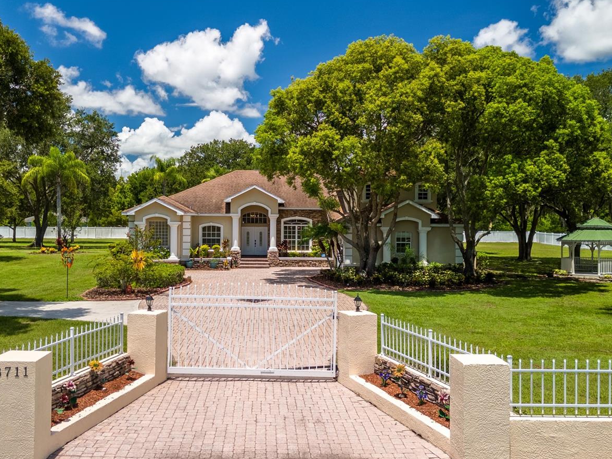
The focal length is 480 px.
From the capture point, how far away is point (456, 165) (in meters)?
24.7

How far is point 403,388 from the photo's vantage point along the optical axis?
26.3 feet

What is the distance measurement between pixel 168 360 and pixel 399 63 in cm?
1583

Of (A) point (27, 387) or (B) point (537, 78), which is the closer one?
(A) point (27, 387)

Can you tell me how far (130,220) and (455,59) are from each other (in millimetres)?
20339

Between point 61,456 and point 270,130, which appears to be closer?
point 61,456

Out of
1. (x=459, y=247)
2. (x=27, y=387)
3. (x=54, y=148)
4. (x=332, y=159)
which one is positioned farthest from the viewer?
(x=54, y=148)

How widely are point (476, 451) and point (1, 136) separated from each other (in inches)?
1784

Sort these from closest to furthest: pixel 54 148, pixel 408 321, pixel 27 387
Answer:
pixel 27 387 < pixel 408 321 < pixel 54 148

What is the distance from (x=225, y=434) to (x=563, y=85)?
2161 centimetres

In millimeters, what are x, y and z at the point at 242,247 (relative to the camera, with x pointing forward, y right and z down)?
(32208, -4371, 1253)

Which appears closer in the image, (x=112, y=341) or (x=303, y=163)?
(x=112, y=341)

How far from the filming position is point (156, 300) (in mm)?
16986

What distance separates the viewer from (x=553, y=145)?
831 inches

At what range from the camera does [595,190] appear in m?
27.2

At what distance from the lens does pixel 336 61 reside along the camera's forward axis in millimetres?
21659

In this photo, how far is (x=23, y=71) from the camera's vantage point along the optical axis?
1476cm

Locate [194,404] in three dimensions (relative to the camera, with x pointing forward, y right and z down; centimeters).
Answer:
(773, -183, 287)

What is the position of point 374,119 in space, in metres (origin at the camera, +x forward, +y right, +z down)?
(19.90, 2.78, -4.51)

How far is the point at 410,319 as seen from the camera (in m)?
14.5

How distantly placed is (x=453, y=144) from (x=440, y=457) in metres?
19.0

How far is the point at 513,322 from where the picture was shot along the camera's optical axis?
576 inches

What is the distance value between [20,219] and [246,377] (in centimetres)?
5761
